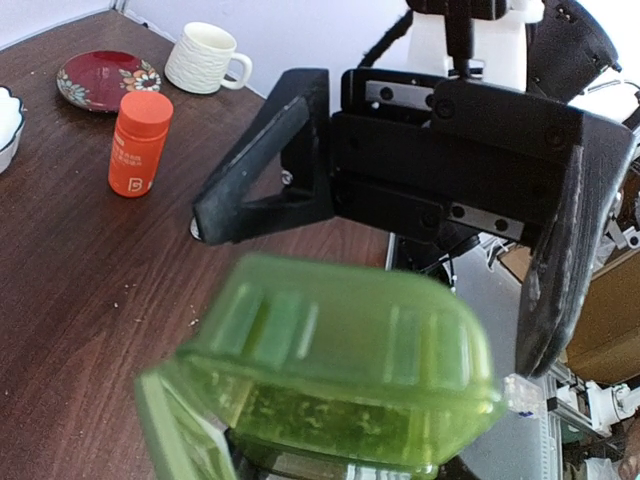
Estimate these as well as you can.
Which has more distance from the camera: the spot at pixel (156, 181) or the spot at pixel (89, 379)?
The spot at pixel (156, 181).
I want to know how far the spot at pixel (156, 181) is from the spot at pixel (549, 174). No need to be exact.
38 centimetres.
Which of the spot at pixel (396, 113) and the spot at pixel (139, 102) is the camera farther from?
The spot at pixel (139, 102).
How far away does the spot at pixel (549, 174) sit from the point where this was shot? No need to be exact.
10 centimetres.
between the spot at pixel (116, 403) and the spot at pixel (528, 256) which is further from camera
The spot at pixel (528, 256).
